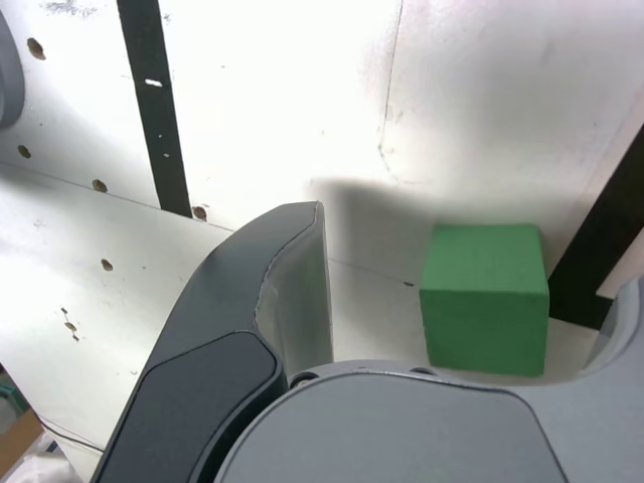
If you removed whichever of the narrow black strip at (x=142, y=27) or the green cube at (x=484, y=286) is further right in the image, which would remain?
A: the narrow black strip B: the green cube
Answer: A
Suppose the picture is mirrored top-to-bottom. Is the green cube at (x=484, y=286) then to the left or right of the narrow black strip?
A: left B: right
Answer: B
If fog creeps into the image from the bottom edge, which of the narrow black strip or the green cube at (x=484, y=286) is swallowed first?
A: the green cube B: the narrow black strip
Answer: A
